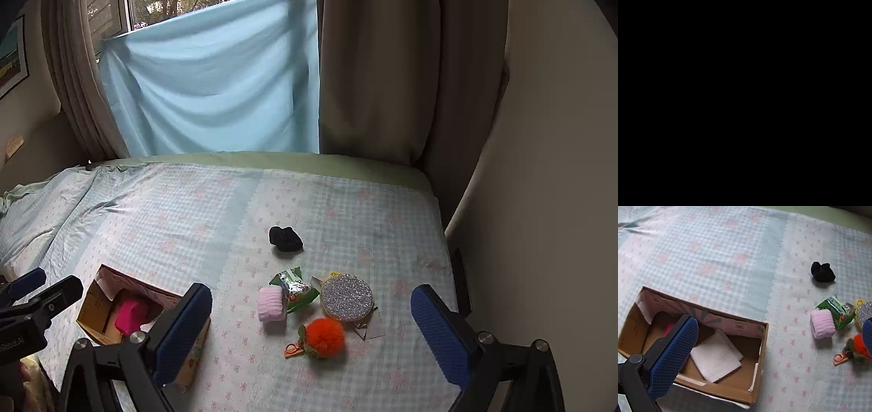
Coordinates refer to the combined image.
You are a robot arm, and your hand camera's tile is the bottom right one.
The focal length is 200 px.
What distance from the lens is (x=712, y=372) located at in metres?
0.439

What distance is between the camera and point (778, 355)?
461 millimetres

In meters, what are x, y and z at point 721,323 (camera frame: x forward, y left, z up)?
(0.440, 0.052, -0.034)

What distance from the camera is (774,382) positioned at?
16.99 inches

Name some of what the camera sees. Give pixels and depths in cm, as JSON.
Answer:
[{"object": "bed", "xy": [724, 246], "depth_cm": 61.6}, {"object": "white folded cloth", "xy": [717, 361], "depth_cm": 44.8}, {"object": "cardboard box", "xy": [751, 358], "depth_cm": 45.8}]

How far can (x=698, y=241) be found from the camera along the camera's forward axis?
0.631 metres

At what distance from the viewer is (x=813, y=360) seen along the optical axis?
0.446 meters

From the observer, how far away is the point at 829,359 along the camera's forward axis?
1.450 ft

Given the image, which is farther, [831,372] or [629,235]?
[629,235]

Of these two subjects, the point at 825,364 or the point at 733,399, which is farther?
the point at 825,364

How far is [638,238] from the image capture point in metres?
0.654

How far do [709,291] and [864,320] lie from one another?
0.429 meters

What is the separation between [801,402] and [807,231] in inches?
21.74

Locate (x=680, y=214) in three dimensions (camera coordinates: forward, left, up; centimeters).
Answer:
(69.9, 27.8, 36.3)

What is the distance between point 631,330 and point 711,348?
0.199m

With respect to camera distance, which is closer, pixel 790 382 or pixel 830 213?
pixel 790 382

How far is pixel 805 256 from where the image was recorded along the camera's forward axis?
582 mm

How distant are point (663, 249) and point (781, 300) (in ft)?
1.421
